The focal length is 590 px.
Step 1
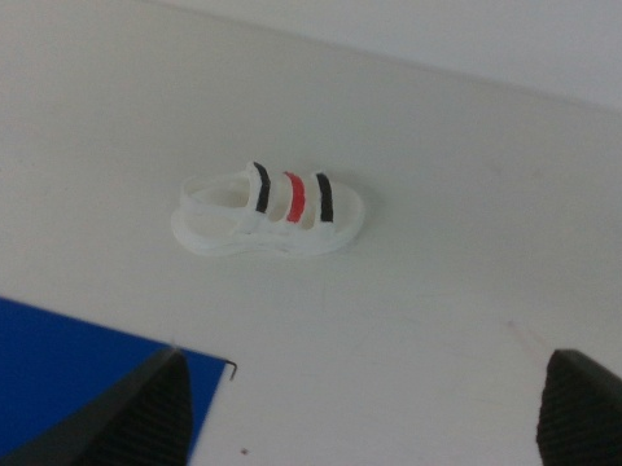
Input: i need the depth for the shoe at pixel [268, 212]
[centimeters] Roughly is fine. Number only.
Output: 39
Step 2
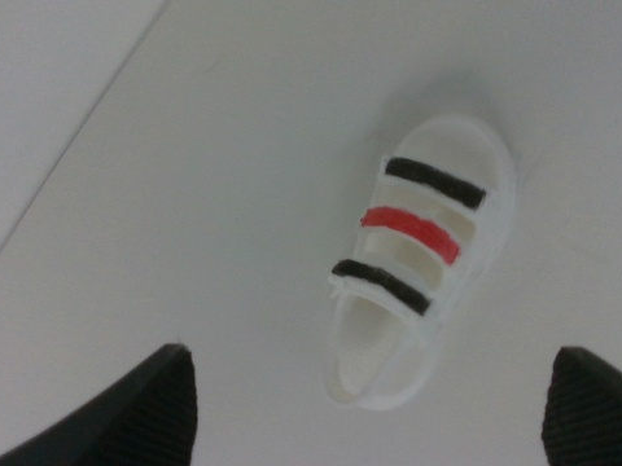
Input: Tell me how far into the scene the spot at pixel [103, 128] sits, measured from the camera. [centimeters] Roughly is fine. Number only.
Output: 34
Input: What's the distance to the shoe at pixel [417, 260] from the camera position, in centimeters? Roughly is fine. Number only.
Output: 22
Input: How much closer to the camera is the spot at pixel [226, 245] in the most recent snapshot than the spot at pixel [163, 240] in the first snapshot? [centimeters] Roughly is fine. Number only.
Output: 12
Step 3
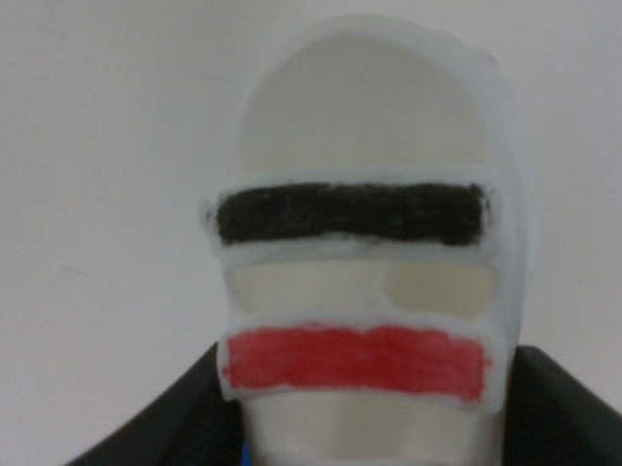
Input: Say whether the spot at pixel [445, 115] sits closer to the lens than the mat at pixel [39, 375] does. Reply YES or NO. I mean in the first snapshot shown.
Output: NO
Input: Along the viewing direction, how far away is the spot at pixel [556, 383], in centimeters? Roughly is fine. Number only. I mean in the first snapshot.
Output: 11
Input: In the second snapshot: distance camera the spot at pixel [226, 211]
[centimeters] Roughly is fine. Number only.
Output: 30
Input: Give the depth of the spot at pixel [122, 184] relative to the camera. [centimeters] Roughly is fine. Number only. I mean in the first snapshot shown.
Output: 44
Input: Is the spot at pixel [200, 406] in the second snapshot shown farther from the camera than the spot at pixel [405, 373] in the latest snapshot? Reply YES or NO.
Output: YES
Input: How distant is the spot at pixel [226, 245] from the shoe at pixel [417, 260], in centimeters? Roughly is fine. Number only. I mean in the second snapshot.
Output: 12
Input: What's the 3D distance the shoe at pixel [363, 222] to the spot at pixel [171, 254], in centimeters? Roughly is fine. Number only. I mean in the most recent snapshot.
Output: 17
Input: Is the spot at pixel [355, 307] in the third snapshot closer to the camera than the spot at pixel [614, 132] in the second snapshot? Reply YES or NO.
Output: YES
